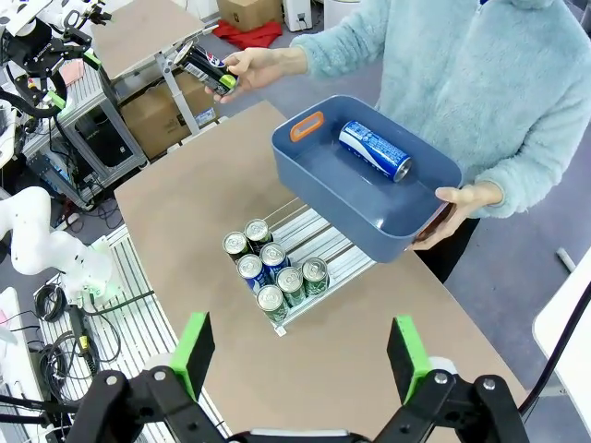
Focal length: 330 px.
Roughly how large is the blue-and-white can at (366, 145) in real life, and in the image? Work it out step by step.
Actual size: about 14.1 cm
Edge pixels: (343, 129), (407, 172)
Apparent size = sqrt((407 - 343)^2 + (172 - 129)^2) = 77 px
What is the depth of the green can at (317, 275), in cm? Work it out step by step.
Actual size: about 4.6 cm
Edge pixels: (304, 278), (327, 274)
Apparent size = sqrt((327 - 304)^2 + (278 - 274)^2) = 23 px
Depth = focal length * actual size / apparent size = 330 * 4.6 / 23 = 66.0 cm
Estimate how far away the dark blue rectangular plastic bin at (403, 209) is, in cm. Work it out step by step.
Actual size: about 29.5 cm
Edge pixels: (299, 114), (428, 223)
Apparent size = sqrt((428 - 299)^2 + (223 - 114)^2) = 169 px
Depth = focal length * actual size / apparent size = 330 * 29.5 / 169 = 57.6 cm
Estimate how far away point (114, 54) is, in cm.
154.3
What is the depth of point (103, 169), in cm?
188.6
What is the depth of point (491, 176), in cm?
51.2
